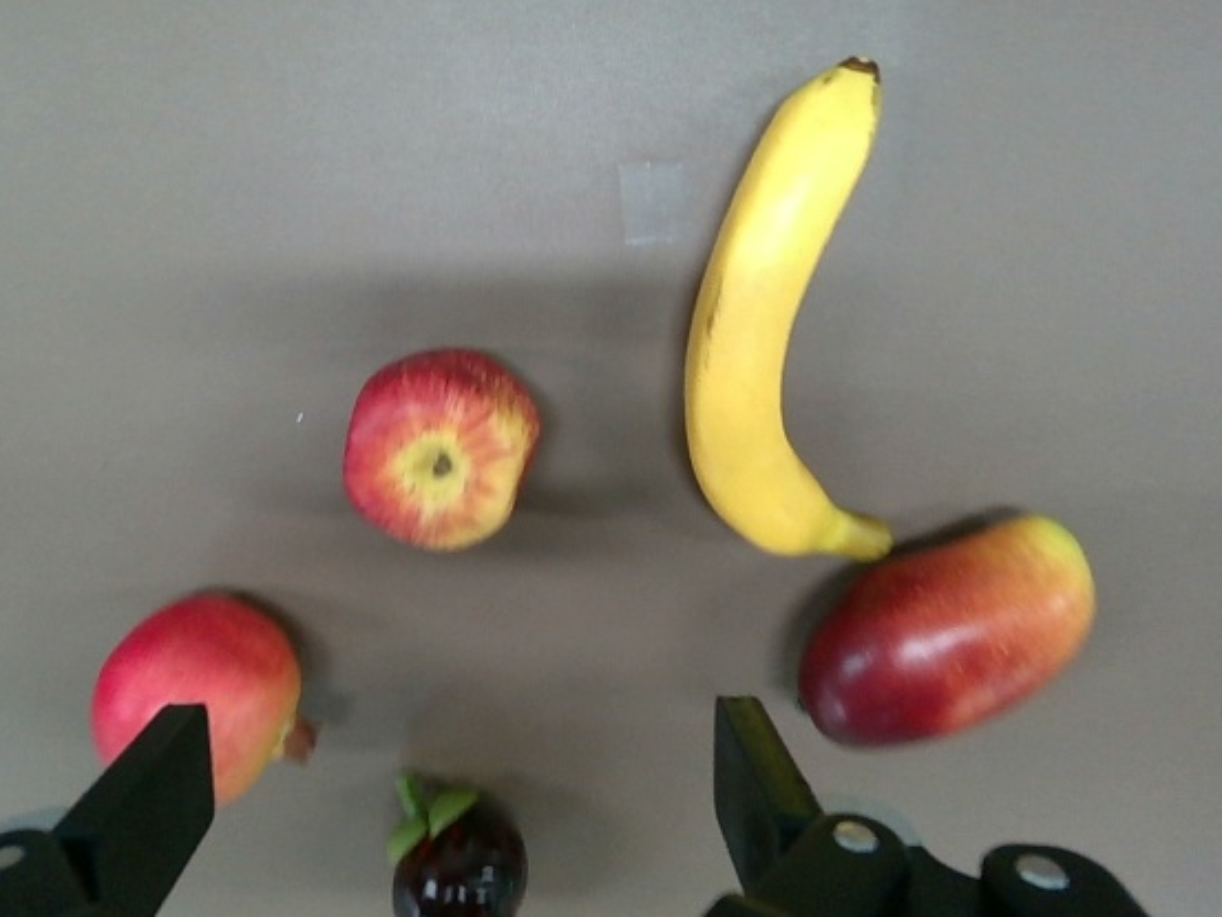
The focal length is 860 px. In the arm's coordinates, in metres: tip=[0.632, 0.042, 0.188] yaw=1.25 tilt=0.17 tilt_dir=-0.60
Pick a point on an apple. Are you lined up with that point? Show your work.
Apple: at (440, 449)
Going straight down, the gripper lands at: (508, 484)
Gap right in the image ≈ -0.022 m
Gap up in the image ≈ 0.013 m
Image right, in the arm's axes = (cos(yaw), sin(yaw)) = (cos(1.25), sin(1.25)) = (0.315, 0.949)
Image up, in the arm's axes = (-sin(yaw), cos(yaw)) = (-0.949, 0.315)
Move = gap right × image right + gap up × image up = -0.022 × (0.315, 0.949) + 0.013 × (-0.949, 0.315) = (-0.019, -0.017) m
Target = tip + move = (0.632, 0.042) + (-0.019, -0.017) = (0.613, 0.025) m
Distance to move = √((-0.019)² + (-0.017)²) = 0.025 m
Lined up (within 0.02 m)? 0.025 ≥ 0.02, so no
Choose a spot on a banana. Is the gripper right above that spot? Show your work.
Banana: at (772, 332)
Going straight down, the gripper lands at: (508, 484)
Gap right in the image ≈ 0.093 m
Gap up in the image ≈ 0.046 m
Image right, in the arm's axes = (cos(yaw), sin(yaw)) = (cos(1.25), sin(1.25)) = (0.315, 0.949)
Image up, in the arm's axes = (-sin(yaw), cos(yaw)) = (-0.949, 0.315)
Move = gap right × image right + gap up × image up = 0.093 × (0.315, 0.949) + 0.046 × (-0.949, 0.315) = (-0.014, 0.103) m
Target = tip + move = (0.632, 0.042) + (-0.014, 0.103) = (0.618, 0.145) m
Distance to move = √((-0.014)² + 0.103²) = 0.104 m
Lined up (within 0.02 m)? 0.104 ≥ 0.02, so no
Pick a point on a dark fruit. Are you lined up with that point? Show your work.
Dark fruit: at (458, 862)
Going straight down, the gripper lands at: (508, 484)
Gap right in the image ≈ -0.026 m
Gap up in the image ≈ -0.171 m
Image right, in the arm's axes = (cos(yaw), sin(yaw)) = (cos(1.25), sin(1.25)) = (0.315, 0.949)
Image up, in the arm's axes = (-sin(yaw), cos(yaw)) = (-0.949, 0.315)
Move = gap right × image right + gap up × image up = -0.026 × (0.315, 0.949) + (-0.171) × (-0.949, 0.315) = (0.154, -0.079) m
Target = tip + move = (0.632, 0.042) + (0.154, -0.079) = (0.786, -0.037) m
Distance to move = √(0.154² + (-0.079)²) = 0.173 m
Lined up (within 0.02 m)? 0.173 ≥ 0.02, so no
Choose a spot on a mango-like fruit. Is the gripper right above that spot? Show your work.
Mango-like fruit: at (946, 626)
Going straight down, the gripper lands at: (508, 484)
Gap right in the image ≈ 0.158 m
Gap up in the image ≈ -0.061 m
Image right, in the arm's axes = (cos(yaw), sin(yaw)) = (cos(1.25), sin(1.25)) = (0.315, 0.949)
Image up, in the arm's axes = (-sin(yaw), cos(yaw)) = (-0.949, 0.315)
Move = gap right × image right + gap up × image up = 0.158 × (0.315, 0.949) + (-0.061) × (-0.949, 0.315) = (0.108, 0.131) m
Target = tip + move = (0.632, 0.042) + (0.108, 0.131) = (0.740, 0.173) m
Distance to move = √(0.108² + 0.131²) = 0.170 m
Lined up (within 0.02 m)? 0.170 ≥ 0.02, so no
